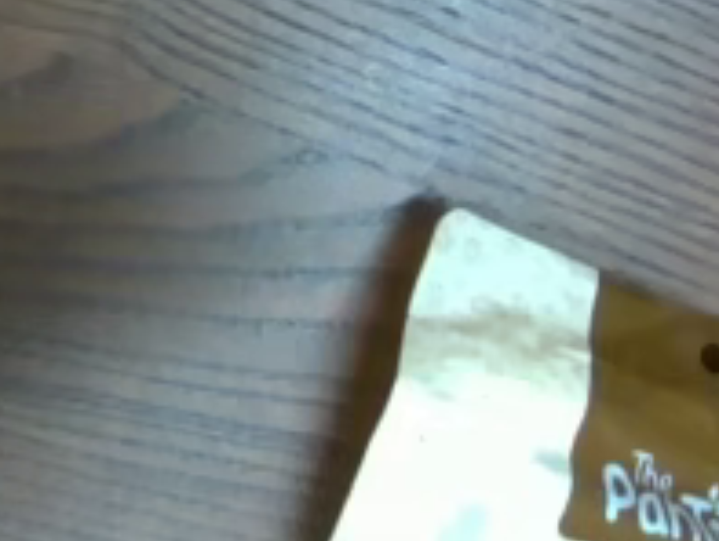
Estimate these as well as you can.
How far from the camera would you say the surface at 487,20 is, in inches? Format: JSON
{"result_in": 11.2}
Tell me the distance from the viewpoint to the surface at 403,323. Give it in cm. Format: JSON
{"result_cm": 26.8}
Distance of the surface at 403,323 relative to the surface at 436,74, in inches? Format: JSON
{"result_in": 2.4}
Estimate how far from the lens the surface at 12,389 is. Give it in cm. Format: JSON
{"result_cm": 28.1}
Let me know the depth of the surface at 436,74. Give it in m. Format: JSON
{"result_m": 0.286}
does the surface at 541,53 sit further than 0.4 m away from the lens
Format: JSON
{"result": false}
